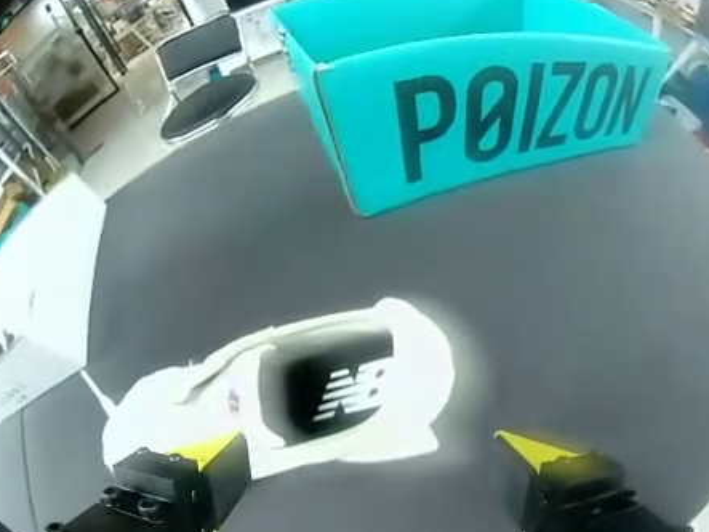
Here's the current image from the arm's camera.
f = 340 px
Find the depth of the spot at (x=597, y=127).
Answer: 28.1 centimetres
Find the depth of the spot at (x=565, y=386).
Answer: 20.5 centimetres
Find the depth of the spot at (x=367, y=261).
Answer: 29.4 centimetres
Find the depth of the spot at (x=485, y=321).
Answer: 24.5 centimetres
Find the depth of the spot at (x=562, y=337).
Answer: 22.5 centimetres
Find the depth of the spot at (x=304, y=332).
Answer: 18.6 centimetres
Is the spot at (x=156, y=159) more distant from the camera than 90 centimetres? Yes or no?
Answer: yes
